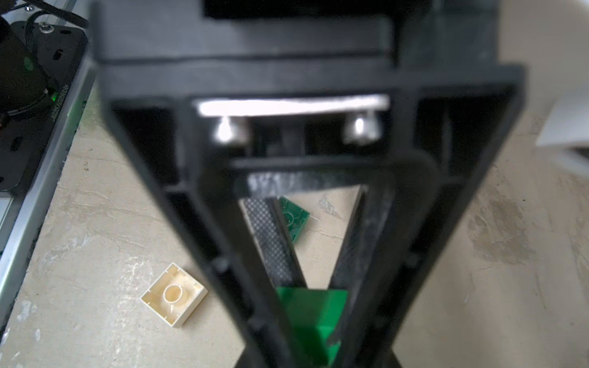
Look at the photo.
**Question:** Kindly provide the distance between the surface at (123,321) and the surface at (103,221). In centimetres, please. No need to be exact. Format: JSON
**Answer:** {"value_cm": 8}

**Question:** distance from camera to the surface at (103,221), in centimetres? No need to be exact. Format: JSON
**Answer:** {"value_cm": 25}

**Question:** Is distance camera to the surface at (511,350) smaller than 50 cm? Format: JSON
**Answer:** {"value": true}

